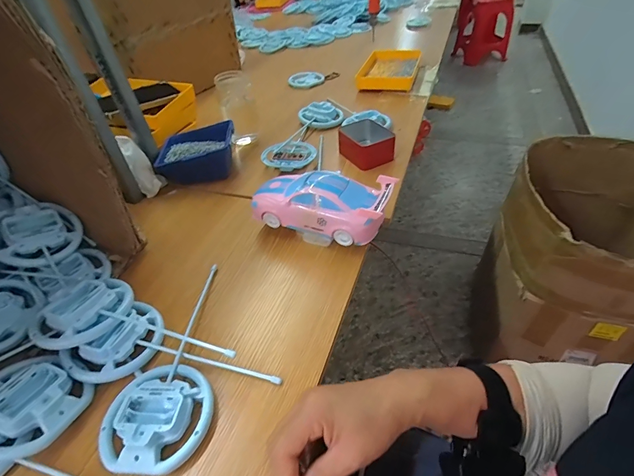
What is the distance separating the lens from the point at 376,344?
3.920 feet

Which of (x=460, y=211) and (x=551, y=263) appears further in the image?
(x=460, y=211)

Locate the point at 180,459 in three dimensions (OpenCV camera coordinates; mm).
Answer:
(-122, 199, 311)

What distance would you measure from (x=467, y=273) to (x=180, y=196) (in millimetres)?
1133

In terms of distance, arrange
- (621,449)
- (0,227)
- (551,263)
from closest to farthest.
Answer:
(621,449)
(0,227)
(551,263)

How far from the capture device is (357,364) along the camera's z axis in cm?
114.1

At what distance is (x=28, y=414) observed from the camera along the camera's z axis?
12.79 inches

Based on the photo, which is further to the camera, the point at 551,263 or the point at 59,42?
the point at 551,263

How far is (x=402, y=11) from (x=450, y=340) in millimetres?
1076

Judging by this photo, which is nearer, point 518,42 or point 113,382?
point 113,382

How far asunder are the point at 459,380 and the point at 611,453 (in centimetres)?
11.3

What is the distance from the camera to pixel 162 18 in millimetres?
805

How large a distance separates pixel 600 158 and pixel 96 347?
3.908 ft

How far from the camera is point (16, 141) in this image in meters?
0.47

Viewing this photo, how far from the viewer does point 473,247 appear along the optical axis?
144.9 cm

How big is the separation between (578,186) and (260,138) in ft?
3.04

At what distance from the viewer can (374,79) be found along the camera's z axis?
2.650 feet

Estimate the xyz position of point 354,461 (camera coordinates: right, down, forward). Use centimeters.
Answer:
(2.7, 16.2, 25.2)

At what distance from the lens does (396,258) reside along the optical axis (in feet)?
4.64

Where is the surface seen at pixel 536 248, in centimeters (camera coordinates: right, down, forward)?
(49.1, 2.3, 77.8)

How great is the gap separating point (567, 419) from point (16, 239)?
63.3 centimetres

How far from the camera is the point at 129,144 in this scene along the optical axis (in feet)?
1.99

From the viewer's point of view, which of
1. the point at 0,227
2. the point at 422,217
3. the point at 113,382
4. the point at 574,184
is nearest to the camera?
the point at 113,382
